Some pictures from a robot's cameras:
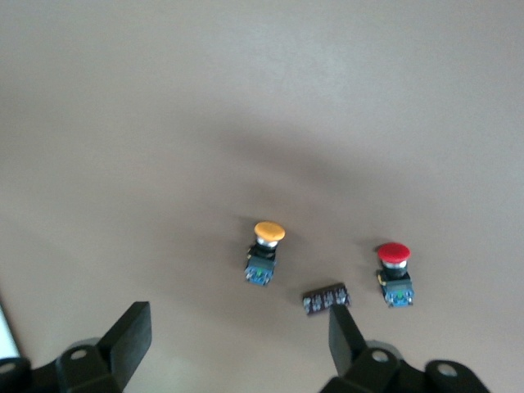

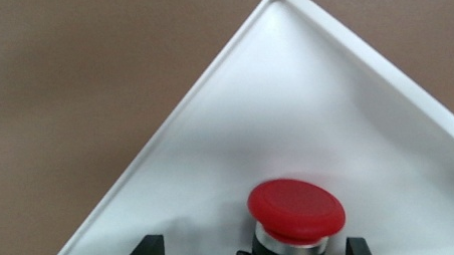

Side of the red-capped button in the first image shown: right.
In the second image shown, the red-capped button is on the right.
